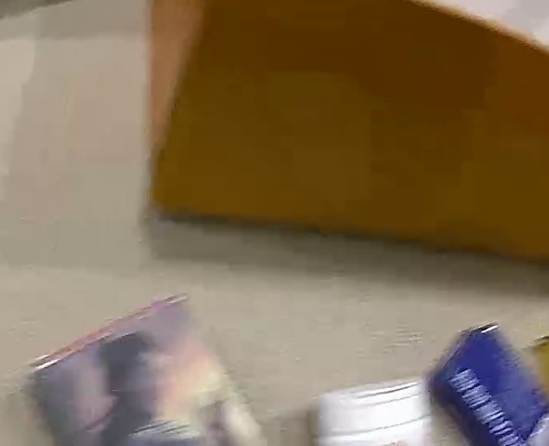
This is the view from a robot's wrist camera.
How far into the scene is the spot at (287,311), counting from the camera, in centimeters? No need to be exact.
25
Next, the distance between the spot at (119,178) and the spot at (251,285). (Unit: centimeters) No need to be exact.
7
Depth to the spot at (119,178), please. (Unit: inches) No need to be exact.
10
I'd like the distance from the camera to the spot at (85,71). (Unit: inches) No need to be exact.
11
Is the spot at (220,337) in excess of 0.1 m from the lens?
Yes
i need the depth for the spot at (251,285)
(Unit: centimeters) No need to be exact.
25
